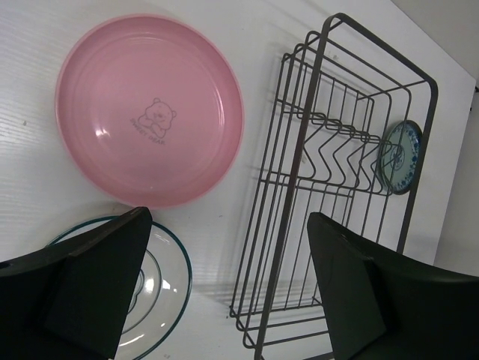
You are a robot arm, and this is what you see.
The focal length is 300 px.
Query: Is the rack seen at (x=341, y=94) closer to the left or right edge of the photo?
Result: right
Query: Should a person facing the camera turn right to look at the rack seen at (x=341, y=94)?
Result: no
